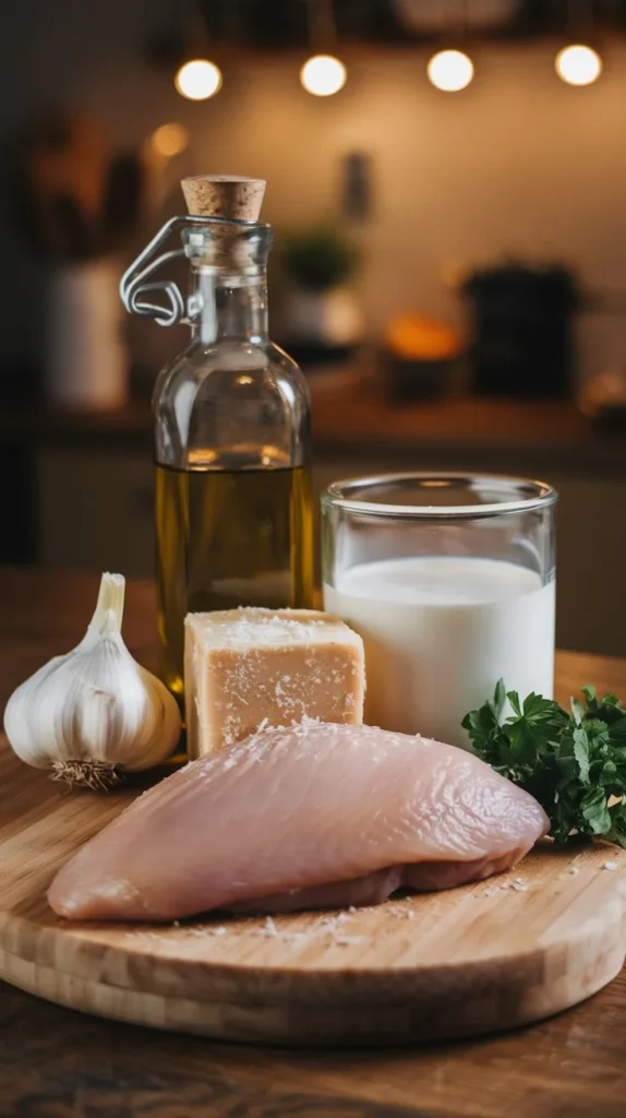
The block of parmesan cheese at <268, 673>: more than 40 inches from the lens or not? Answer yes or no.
no
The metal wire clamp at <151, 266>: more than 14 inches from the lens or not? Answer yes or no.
yes
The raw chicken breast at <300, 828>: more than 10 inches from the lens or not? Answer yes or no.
yes
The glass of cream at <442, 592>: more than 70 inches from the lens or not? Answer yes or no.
no
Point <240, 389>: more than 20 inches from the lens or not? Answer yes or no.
yes
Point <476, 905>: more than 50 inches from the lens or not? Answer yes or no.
no
